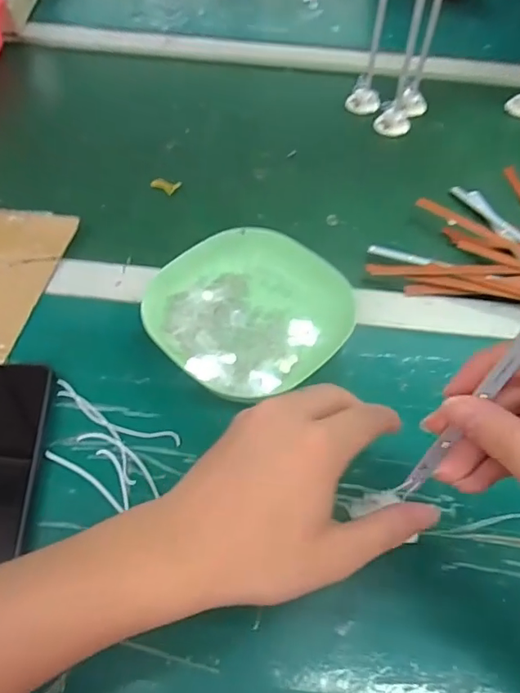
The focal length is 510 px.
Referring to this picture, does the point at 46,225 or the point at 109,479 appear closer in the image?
the point at 109,479

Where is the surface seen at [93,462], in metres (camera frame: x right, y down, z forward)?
(-0.109, 0.076, 0.334)

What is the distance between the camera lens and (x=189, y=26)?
28.80 inches

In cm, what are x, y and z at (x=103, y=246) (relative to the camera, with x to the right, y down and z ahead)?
(-13.9, -8.9, 45.3)

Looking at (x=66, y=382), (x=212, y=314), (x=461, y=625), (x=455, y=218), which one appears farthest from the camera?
(x=455, y=218)

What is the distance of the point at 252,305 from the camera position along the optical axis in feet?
1.341

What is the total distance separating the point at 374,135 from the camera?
59.3cm

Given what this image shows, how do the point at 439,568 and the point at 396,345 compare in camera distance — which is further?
the point at 396,345

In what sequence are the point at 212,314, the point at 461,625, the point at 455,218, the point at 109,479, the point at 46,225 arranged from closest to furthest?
1. the point at 461,625
2. the point at 109,479
3. the point at 212,314
4. the point at 46,225
5. the point at 455,218

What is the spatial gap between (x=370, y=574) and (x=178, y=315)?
224 mm

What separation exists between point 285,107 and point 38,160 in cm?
29.1

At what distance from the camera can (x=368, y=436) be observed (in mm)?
257

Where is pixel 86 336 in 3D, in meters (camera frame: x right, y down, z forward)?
(-0.136, -0.008, 0.399)

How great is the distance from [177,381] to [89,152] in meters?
0.329

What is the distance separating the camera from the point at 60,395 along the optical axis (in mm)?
356

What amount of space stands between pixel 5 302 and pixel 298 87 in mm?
449

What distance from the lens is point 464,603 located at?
29.3 centimetres

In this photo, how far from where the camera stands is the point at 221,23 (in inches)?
29.36

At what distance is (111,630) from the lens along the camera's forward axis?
20.6cm

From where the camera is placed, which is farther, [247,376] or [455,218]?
[455,218]

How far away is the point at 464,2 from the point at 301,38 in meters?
0.320

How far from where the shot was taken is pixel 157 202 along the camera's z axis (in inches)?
19.71

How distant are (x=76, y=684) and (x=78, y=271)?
0.298 m
